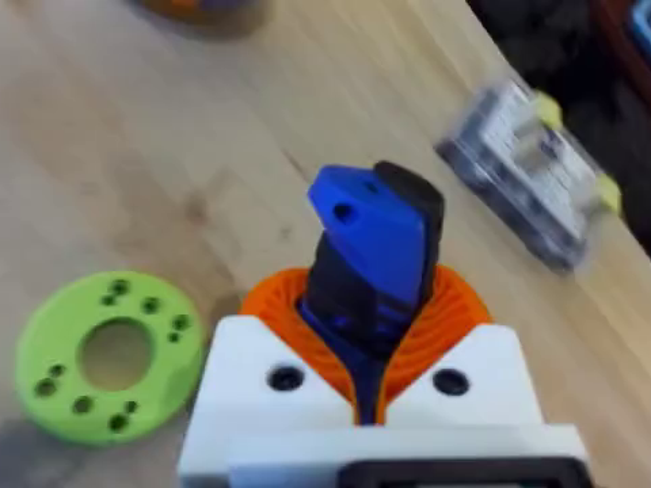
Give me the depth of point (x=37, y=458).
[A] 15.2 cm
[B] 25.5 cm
B
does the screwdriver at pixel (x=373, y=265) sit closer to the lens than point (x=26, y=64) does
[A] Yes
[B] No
A
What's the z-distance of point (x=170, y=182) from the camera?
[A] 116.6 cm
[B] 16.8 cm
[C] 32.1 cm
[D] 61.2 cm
C
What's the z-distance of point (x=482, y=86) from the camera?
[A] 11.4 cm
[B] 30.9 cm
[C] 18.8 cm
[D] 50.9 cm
D
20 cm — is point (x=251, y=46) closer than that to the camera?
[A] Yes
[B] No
B
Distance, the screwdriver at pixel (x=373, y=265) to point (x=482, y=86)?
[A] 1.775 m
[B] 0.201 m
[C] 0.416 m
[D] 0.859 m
C
